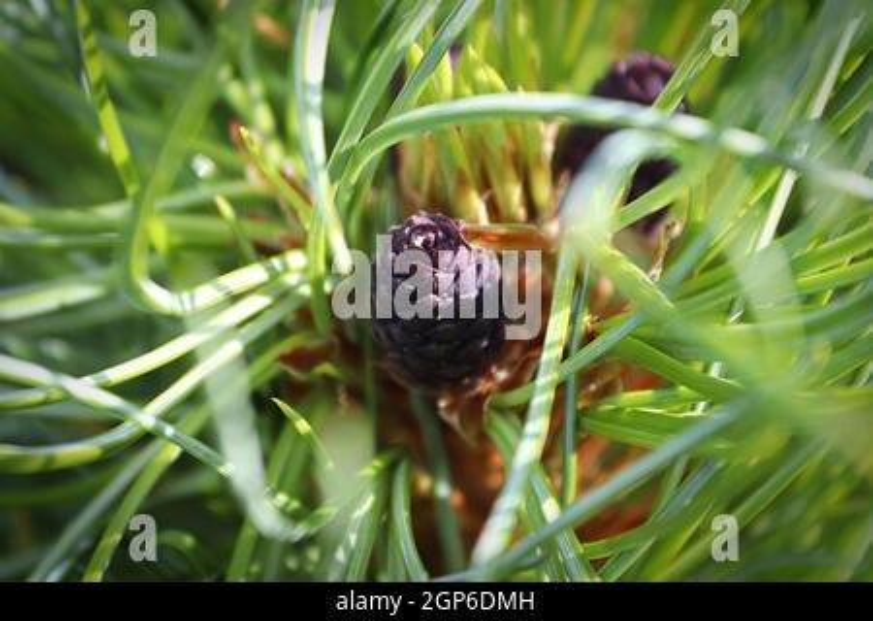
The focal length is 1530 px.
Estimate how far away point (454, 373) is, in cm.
15.1
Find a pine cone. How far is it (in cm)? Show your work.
Location: (633, 90)
Endpoints: (635, 226), (637, 55)
Apparent span = √((637 - 635)² + (226 - 55)²) = 171 px
True span ≈ 1.8 cm
Distance from the camera = focal length · true span / apparent span = 1530 · 1.8 / 171 = 16.1 cm
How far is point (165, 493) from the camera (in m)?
0.18
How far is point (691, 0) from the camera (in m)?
0.18
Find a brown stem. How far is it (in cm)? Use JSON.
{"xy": [509, 237], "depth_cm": 15.0}
